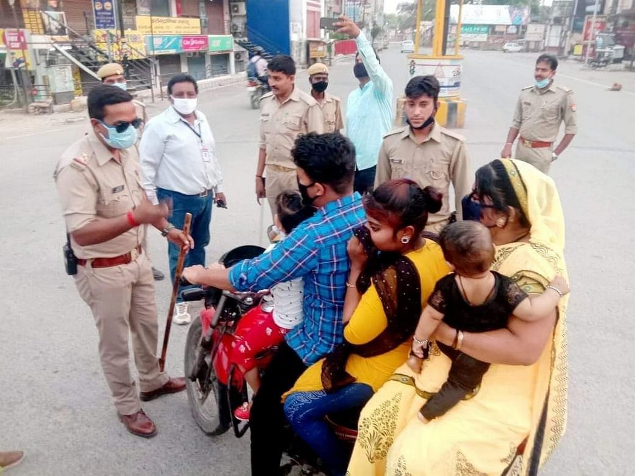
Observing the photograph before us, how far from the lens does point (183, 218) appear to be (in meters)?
4.07

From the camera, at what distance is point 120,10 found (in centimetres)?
1922

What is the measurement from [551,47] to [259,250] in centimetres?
5916

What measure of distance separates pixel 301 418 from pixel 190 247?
1.27 meters

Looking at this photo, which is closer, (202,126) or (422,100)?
(422,100)

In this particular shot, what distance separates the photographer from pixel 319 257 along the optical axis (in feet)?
6.22

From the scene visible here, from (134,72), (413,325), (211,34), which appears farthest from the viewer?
(211,34)

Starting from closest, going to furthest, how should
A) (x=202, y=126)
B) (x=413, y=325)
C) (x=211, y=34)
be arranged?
(x=413, y=325)
(x=202, y=126)
(x=211, y=34)

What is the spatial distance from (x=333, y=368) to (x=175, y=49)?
79.9ft

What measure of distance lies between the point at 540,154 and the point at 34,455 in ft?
17.0

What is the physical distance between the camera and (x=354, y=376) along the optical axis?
1886 millimetres

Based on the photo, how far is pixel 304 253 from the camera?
6.13 feet

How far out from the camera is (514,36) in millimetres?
72000

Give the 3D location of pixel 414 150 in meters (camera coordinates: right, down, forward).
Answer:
(0.65, -0.59, 3.44)

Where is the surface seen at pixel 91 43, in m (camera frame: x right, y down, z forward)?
(-8.23, -7.08, 18.59)

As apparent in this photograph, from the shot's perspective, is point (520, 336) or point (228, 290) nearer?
point (520, 336)

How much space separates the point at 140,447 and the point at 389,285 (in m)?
1.89

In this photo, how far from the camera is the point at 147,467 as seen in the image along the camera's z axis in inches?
104

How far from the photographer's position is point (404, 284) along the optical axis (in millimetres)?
1678

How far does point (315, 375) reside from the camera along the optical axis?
2.00 m

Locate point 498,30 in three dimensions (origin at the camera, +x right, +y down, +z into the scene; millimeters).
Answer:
(25634, -29377, 72250)

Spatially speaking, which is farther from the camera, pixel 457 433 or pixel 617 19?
pixel 617 19

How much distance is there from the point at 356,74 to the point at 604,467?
395cm
